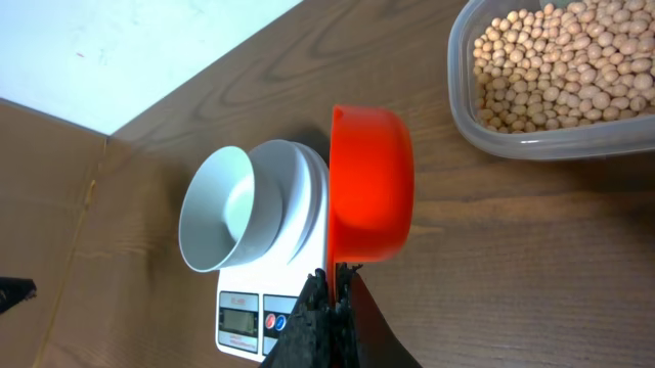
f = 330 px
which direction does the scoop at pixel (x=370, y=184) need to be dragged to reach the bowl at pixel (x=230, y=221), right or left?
Left
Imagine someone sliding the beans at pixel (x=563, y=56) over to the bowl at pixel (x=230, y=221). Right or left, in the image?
Left
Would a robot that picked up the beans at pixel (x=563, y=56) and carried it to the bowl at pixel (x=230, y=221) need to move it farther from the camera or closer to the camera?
Farther
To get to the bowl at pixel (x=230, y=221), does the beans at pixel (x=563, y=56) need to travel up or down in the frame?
Down
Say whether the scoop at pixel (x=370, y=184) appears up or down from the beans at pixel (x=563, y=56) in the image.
Down
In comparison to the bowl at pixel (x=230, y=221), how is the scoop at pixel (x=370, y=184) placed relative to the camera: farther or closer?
Closer
